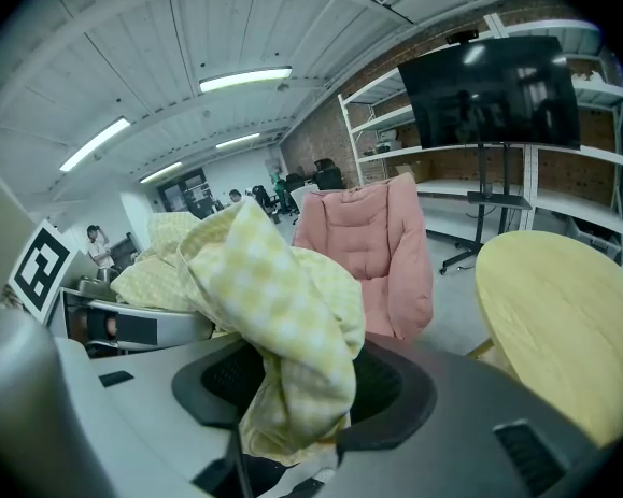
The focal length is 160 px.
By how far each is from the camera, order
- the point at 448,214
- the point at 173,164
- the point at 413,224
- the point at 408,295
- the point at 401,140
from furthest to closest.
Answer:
the point at 173,164 > the point at 401,140 > the point at 448,214 > the point at 413,224 > the point at 408,295

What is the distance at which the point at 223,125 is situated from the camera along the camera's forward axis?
305.4 centimetres

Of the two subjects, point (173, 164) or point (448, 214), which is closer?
point (448, 214)

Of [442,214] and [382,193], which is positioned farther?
[442,214]

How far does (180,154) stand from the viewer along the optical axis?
3.183 metres

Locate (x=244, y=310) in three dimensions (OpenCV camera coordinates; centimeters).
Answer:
(-2.7, 2.5, 6.1)

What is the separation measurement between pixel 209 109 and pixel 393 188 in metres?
3.566

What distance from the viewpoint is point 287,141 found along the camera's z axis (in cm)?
477.6

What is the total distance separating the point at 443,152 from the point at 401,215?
1.837 meters

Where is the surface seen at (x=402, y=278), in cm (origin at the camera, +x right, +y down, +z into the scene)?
(30.8, 9.7, 50.5)

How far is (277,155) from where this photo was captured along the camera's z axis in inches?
204.84

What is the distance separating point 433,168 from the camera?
1757 mm

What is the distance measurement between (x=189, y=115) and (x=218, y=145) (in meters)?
1.422

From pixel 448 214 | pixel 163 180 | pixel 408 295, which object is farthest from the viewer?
pixel 163 180

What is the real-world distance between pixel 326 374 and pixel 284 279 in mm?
43

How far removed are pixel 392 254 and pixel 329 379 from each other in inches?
30.97

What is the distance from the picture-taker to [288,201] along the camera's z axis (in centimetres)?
461.3

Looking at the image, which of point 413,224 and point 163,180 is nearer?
point 413,224

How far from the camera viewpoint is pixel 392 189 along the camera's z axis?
29.90 inches

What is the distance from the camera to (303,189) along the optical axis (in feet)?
6.995

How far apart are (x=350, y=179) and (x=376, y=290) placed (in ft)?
10.078

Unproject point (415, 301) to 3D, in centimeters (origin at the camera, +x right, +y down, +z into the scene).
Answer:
(28.6, 14.3, 39.4)

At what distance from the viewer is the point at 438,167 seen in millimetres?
1689
